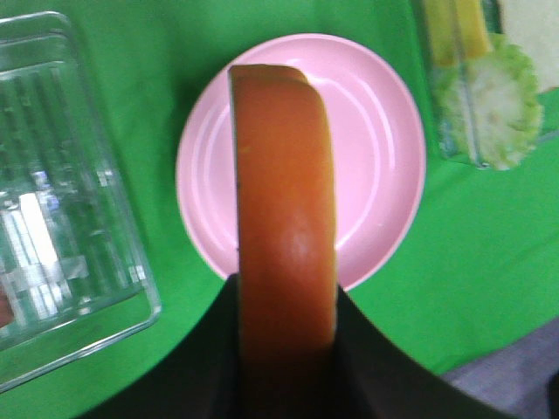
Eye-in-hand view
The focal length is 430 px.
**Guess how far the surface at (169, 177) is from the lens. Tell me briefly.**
The range from the camera to the surface at (169, 177) is 32 centimetres.

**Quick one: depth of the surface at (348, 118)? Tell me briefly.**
The depth of the surface at (348, 118) is 37 centimetres.

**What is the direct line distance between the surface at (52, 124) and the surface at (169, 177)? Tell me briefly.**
From the surface at (52, 124) to the surface at (169, 177) it is 8 centimetres.

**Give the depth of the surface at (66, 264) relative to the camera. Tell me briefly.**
The surface at (66, 264) appears at a camera distance of 30 centimetres.

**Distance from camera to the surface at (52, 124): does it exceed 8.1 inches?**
Yes.

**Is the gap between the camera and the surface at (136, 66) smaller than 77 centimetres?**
Yes.

